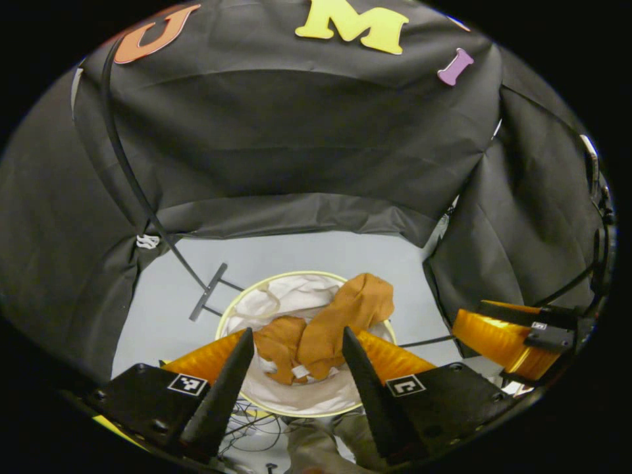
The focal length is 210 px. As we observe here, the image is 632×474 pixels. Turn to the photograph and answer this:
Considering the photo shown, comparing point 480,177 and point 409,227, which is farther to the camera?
point 409,227

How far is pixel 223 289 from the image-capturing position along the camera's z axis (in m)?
0.87

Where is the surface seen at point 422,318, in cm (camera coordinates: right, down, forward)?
(52.5, 44.6, 87.6)

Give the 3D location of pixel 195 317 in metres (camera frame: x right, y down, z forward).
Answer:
(-0.520, 0.396, 0.751)

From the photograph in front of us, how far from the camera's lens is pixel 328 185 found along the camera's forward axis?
30.93 inches

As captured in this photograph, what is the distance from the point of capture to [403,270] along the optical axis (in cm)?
101.9

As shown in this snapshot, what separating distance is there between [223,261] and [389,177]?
2.800ft

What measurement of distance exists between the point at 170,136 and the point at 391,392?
0.76 m

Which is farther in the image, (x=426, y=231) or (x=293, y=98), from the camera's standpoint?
(x=426, y=231)

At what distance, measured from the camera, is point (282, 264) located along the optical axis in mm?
982

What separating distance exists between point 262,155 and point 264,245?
1.780 feet

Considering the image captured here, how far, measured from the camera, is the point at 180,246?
96.7cm

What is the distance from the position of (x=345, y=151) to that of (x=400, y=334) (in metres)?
0.89

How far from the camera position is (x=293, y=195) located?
0.84 metres

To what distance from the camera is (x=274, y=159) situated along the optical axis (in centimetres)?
64.6

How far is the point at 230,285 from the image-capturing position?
2.893 feet

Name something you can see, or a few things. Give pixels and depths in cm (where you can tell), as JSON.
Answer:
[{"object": "brown garment", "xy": [337, 322]}, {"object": "laundry hamper", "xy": [241, 305]}, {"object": "grey floor", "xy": [303, 253], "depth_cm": 102.6}]

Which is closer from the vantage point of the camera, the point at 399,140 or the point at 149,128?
the point at 149,128
